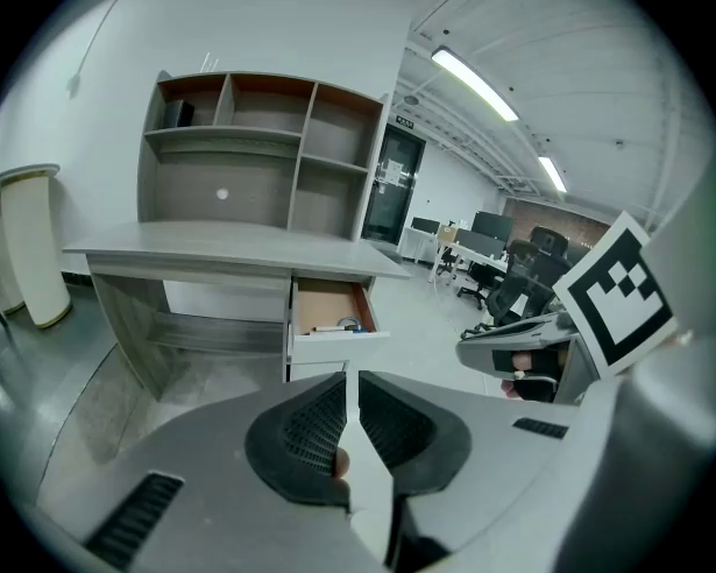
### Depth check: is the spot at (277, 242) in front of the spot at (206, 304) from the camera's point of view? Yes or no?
yes

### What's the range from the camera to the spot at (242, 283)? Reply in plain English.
The distance between the lens and the spot at (242, 283) is 35 cm.

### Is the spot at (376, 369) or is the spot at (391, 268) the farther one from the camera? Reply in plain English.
Given the spot at (376, 369) and the spot at (391, 268), the farther one from the lens is the spot at (376, 369).

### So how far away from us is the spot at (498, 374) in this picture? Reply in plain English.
The distance between the lens and the spot at (498, 374) is 11 cm.

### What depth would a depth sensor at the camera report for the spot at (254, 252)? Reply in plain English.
The spot at (254, 252) lies at roughly 33 cm from the camera.

